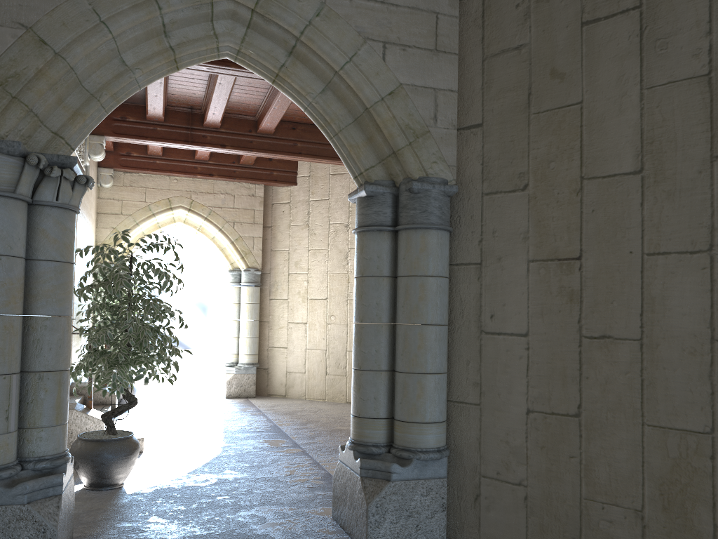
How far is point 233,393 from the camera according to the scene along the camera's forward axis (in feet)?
27.5

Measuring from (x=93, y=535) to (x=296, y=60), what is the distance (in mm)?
2489

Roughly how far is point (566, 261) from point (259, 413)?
16.4 feet

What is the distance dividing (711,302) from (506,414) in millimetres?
993

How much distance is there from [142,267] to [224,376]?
495 centimetres

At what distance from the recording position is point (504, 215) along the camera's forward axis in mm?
2938

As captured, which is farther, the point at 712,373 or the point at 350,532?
the point at 350,532

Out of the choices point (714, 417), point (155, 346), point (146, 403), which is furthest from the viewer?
point (146, 403)

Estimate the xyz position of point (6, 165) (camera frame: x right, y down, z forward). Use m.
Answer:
(-1.38, -0.52, 2.44)

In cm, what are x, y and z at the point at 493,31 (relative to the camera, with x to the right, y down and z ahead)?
(66, -130, 302)

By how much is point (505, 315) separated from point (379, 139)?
104 cm

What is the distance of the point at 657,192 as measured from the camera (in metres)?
2.47

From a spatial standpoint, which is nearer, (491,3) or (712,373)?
(712,373)

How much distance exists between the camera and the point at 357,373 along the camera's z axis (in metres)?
3.10

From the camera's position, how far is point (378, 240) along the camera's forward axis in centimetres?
307

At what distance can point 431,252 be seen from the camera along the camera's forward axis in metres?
2.97

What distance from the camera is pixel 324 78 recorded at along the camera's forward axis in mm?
2984

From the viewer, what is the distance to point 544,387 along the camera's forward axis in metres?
2.76

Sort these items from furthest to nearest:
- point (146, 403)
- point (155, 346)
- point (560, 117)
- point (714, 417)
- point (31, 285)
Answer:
point (146, 403) > point (155, 346) > point (560, 117) > point (31, 285) > point (714, 417)

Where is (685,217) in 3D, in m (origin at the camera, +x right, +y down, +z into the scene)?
(1.26, -0.31, 2.39)

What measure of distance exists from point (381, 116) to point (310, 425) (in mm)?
4050

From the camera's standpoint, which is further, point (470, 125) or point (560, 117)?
point (470, 125)

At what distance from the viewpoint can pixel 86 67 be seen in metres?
2.61
